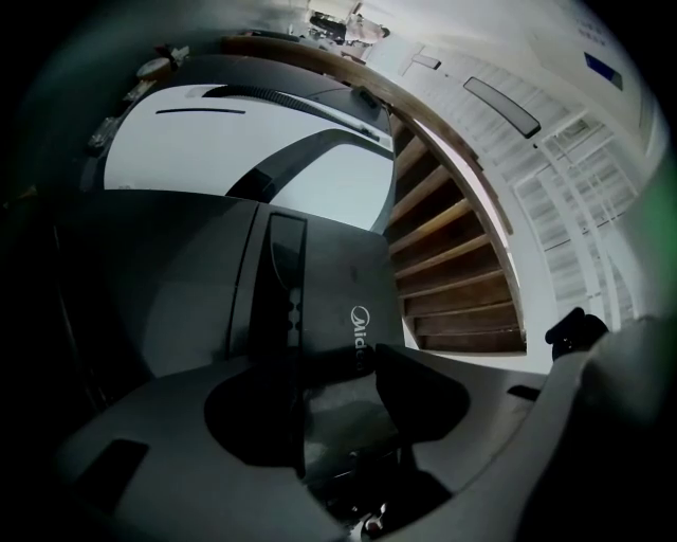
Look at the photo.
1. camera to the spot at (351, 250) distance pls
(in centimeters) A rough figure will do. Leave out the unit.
12
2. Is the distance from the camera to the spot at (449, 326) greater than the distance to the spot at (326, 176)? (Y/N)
Y
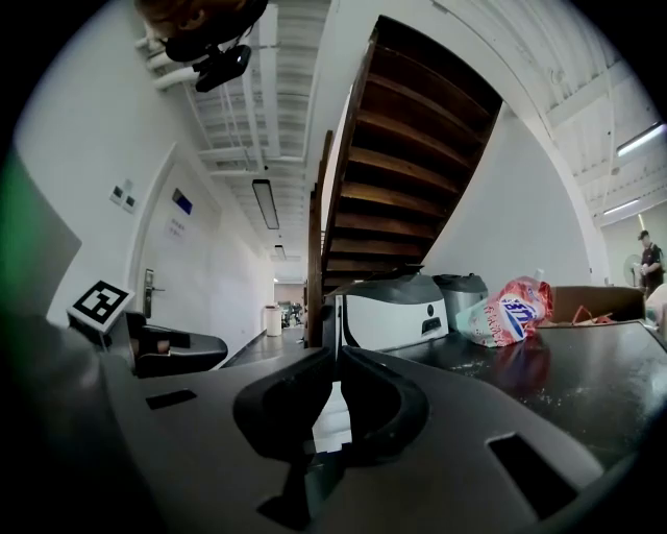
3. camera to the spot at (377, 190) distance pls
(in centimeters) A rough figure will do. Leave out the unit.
132
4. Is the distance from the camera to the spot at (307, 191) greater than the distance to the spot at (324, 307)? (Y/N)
Y
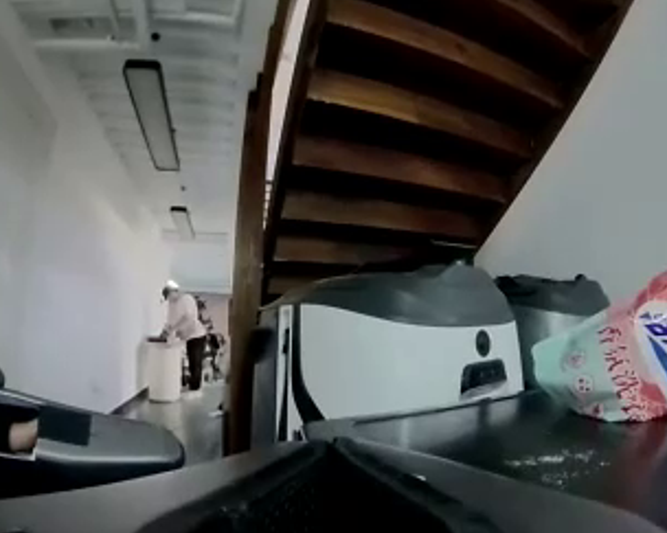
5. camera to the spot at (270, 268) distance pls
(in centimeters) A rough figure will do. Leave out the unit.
192
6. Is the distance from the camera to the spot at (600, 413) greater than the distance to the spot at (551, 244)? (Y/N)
N
